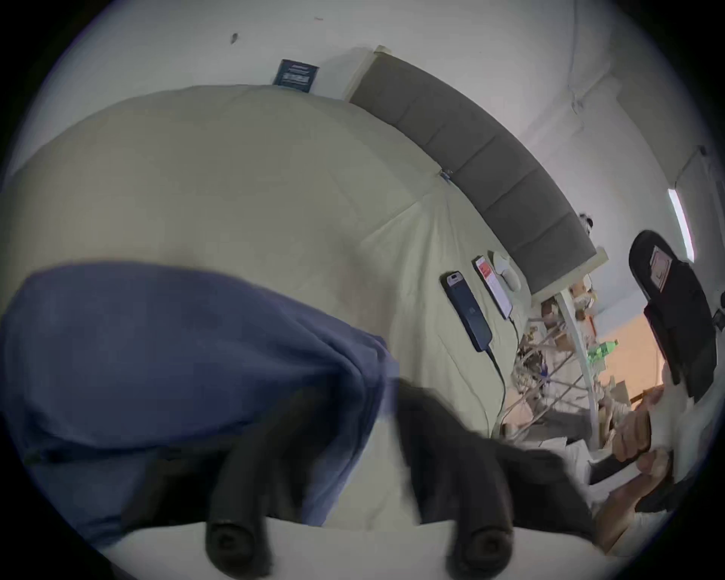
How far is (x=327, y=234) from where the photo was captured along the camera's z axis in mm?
234

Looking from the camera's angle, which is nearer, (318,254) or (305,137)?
(318,254)

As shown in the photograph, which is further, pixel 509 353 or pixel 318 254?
pixel 509 353

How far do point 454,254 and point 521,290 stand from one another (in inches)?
13.27

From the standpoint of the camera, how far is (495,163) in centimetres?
50.4

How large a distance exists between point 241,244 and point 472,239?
497mm

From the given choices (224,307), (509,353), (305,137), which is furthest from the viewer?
(509,353)

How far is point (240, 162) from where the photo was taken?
216 mm

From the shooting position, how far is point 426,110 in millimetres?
552

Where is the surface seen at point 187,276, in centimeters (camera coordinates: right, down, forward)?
(-13.2, -1.1, 12.6)

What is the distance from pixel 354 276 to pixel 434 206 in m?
0.322

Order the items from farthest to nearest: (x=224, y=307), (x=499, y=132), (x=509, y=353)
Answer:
1. (x=499, y=132)
2. (x=509, y=353)
3. (x=224, y=307)

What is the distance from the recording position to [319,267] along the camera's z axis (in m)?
0.207

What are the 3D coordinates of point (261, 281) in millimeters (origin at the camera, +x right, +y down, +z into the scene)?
(-85, -8, 166)

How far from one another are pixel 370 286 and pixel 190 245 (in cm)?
18.5

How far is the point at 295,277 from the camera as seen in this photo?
18.8cm

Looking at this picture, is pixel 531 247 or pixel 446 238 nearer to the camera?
pixel 446 238

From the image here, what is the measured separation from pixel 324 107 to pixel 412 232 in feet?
1.799

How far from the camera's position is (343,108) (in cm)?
57.2

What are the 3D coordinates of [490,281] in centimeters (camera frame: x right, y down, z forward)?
(29.9, -2.2, 44.7)

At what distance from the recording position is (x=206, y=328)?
119mm

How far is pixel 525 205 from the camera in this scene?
495 millimetres

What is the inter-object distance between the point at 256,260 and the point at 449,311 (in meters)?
0.265
